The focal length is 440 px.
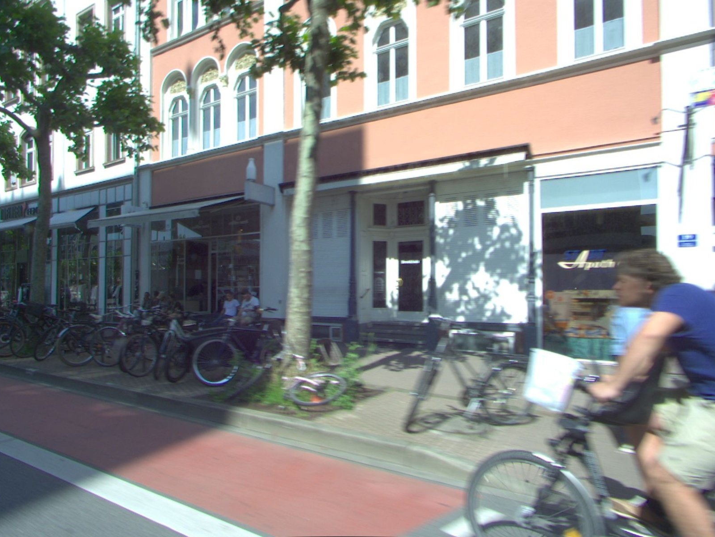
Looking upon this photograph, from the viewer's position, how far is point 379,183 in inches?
426

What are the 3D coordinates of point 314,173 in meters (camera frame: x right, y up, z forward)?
(-0.59, 1.24, 5.99)

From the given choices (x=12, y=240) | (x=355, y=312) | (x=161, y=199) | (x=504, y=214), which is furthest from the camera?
(x=12, y=240)

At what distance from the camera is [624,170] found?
852 cm

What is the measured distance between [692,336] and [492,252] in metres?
8.24

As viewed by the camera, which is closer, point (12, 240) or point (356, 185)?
point (356, 185)

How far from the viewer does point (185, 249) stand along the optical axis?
47.1ft

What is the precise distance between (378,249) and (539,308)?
292 inches

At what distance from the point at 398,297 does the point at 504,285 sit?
3.16m

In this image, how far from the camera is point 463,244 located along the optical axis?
33.5ft

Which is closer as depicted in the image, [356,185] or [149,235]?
[356,185]

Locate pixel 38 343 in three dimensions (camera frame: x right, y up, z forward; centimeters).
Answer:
(-609, -137, 811)

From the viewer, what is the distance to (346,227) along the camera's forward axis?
11725 millimetres

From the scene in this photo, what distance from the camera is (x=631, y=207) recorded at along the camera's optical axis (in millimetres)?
8587

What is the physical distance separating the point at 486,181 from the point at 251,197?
236 inches

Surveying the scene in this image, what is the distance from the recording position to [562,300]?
30.3 ft

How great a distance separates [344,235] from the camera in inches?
461

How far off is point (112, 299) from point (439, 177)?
44.0 ft

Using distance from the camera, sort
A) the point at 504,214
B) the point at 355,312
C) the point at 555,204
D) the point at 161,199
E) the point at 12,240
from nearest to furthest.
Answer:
the point at 555,204 < the point at 504,214 < the point at 355,312 < the point at 161,199 < the point at 12,240

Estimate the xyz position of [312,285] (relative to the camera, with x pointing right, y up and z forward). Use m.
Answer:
(-0.63, -0.23, 6.02)

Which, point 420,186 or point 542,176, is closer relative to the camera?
point 542,176

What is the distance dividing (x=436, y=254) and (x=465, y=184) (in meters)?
1.69

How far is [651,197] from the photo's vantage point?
8292mm
